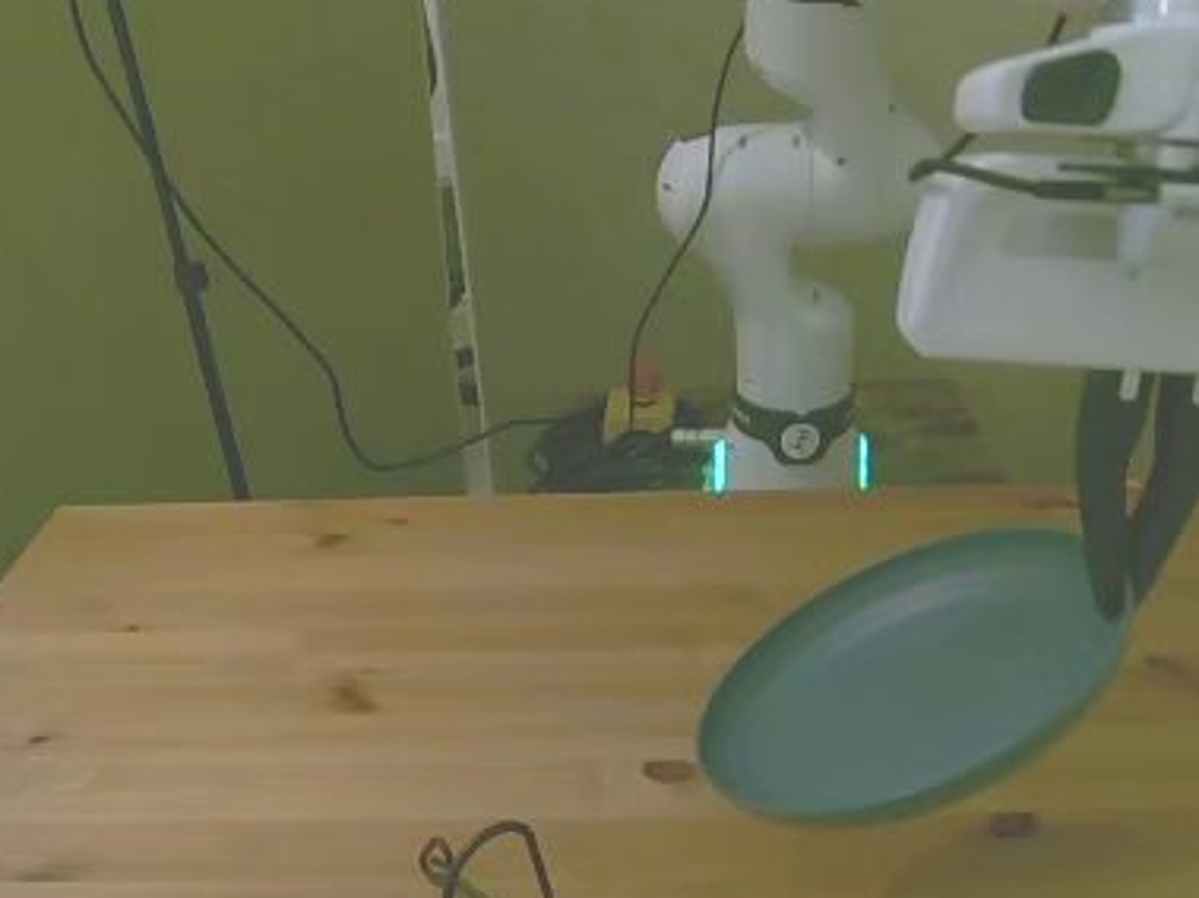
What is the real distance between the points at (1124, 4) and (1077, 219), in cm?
7.0
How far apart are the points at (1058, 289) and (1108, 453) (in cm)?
6.8
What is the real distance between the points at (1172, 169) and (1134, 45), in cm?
4.4
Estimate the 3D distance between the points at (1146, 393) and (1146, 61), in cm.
11.8
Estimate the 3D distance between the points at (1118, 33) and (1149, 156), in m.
0.045
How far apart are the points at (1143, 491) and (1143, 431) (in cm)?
2.7
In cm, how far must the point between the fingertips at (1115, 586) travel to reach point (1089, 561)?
1.5
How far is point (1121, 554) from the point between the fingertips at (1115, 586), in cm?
2.0
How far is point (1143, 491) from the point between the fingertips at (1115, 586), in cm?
4.1
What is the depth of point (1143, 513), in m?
0.476
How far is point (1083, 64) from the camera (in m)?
0.404
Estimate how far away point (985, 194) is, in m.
0.430
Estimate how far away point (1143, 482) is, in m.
0.478
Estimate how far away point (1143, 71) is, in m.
0.400
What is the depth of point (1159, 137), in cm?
42.3
